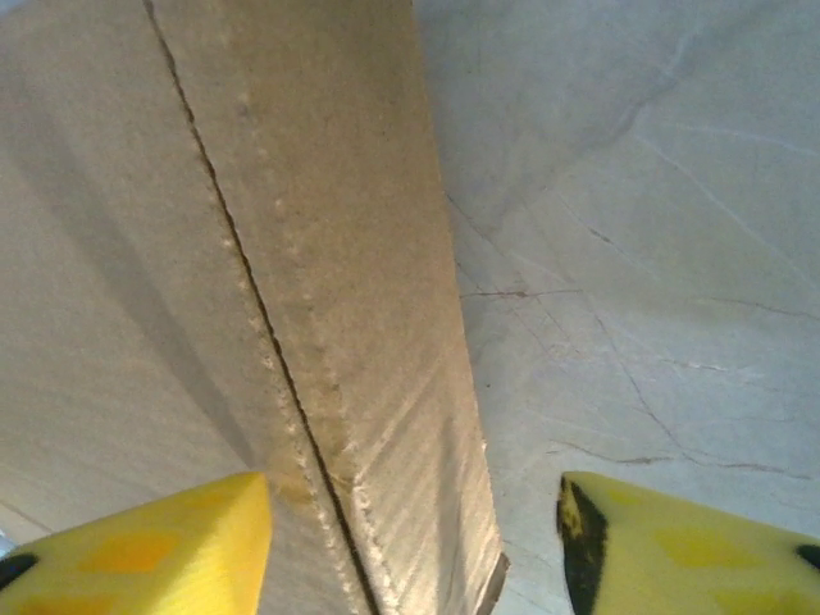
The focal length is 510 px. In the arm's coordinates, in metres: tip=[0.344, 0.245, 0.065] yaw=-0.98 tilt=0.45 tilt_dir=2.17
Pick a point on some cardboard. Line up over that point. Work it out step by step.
Cardboard: pixel (228, 300)
Spot straight below the gripper: (496, 360)
Error right in the image ≈ -0.027 m
Error up in the image ≈ 0.040 m
Image right, in the arm's axes = (cos(yaw), sin(yaw)) = (cos(-0.98), sin(-0.98)) = (0.557, -0.830)
Image up, in the arm's axes = (-sin(yaw), cos(yaw)) = (0.830, 0.557)
Move = error right · image right + error up · image up = -0.027 · (0.557, -0.830) + 0.040 · (0.830, 0.557) = (0.018, 0.045) m
New position = tip + move = (0.344, 0.245) + (0.018, 0.045) = (0.362, 0.290) m
Length of the move = √(0.018² + 0.045²) = 0.048 m
Lined up already (within 0.02 m)? 0.048 ≥ 0.02, so no
